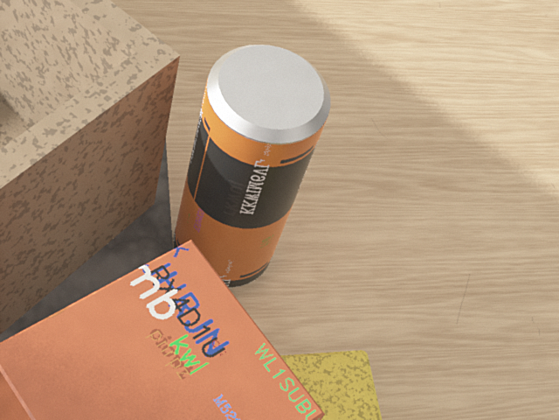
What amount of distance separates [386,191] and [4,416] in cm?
30.5

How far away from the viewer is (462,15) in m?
0.64

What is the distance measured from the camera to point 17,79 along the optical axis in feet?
1.62

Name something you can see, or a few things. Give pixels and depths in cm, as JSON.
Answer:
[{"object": "can", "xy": [250, 157], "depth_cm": 39.4}]

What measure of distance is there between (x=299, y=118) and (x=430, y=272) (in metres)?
0.17

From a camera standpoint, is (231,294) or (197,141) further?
(197,141)

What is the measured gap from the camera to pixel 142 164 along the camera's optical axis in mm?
460

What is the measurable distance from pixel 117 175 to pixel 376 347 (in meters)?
0.16

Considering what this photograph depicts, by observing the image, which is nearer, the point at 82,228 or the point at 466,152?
the point at 82,228

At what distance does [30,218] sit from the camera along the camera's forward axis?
0.40 meters

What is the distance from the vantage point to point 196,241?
46.2cm

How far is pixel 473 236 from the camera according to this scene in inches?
21.44

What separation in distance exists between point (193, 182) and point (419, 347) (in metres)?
0.15

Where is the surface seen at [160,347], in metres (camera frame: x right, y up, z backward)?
(-0.035, -0.040, -0.276)

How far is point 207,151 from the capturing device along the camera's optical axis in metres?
0.41

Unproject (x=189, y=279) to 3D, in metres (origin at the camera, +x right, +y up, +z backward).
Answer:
(-0.028, -0.021, -0.289)

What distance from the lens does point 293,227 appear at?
523 mm

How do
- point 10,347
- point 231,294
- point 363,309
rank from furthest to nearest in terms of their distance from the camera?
point 363,309 → point 231,294 → point 10,347
